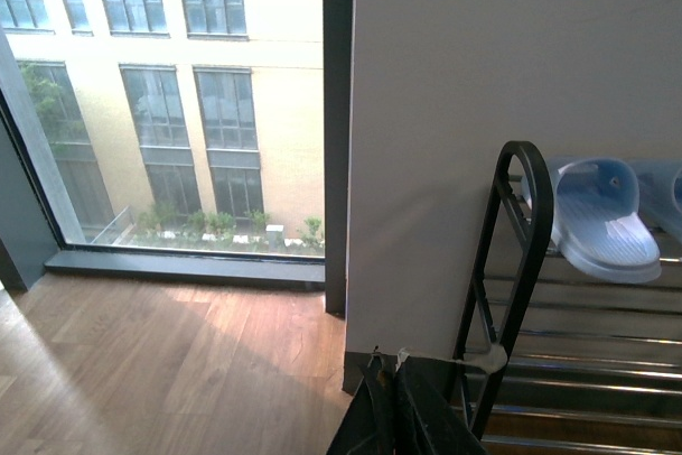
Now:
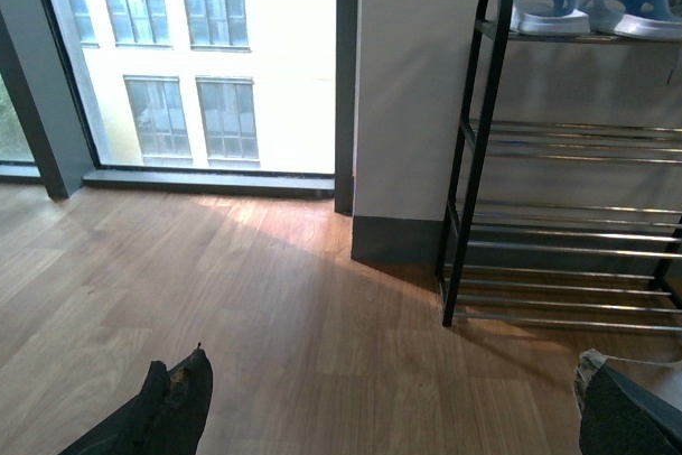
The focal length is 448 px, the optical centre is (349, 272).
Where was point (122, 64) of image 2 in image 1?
[118, 53]
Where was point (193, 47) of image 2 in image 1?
[189, 35]
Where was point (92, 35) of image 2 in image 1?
[86, 22]
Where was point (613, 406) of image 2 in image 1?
on the gripper
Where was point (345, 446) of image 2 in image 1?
hidden
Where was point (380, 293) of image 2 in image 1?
hidden
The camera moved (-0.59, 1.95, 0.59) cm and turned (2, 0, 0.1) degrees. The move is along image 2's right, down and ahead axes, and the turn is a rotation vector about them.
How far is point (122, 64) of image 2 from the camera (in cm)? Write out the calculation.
Same point in image 1: (118, 53)
Lens distortion: small
With the camera's turn undone = (118, 53) rotated by (-2, 0, -0.1) degrees = (121, 72)
Shift in y = 72 - 64 = 8 px, too small to triangulate
Estimated depth: about 136.8 cm
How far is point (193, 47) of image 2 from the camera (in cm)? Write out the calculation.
Same point in image 1: (189, 35)
Lens distortion: small
With the camera's turn undone = (189, 35) rotated by (-2, 0, -0.1) degrees = (191, 55)
Shift in y = 55 - 47 = 8 px, too small to triangulate
Estimated depth: about 133.5 cm
